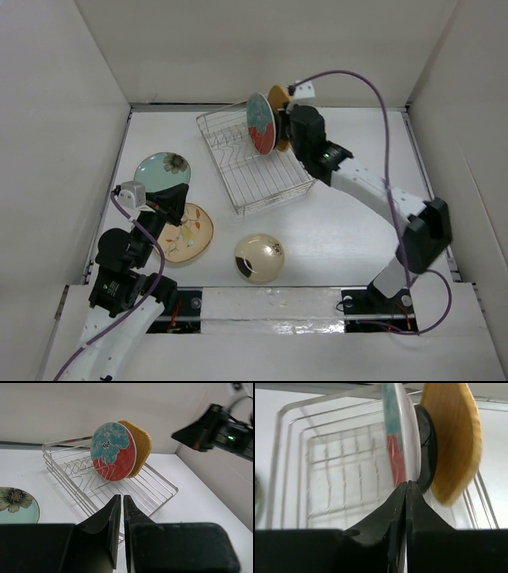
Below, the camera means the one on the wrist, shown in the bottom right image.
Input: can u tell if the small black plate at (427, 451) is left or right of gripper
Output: right
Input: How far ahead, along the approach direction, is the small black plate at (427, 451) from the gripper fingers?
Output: 0.141 metres
